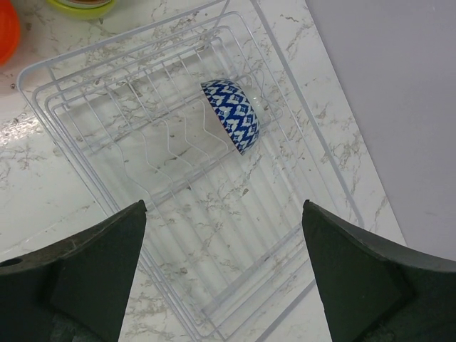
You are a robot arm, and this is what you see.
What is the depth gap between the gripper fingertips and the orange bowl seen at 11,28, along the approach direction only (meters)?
0.240 meters

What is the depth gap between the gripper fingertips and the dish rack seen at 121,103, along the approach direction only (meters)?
0.255 meters

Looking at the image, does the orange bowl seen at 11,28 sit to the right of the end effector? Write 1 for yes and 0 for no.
0

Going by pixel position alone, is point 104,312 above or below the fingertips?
below

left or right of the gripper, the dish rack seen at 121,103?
left

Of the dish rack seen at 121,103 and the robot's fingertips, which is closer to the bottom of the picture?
the robot's fingertips

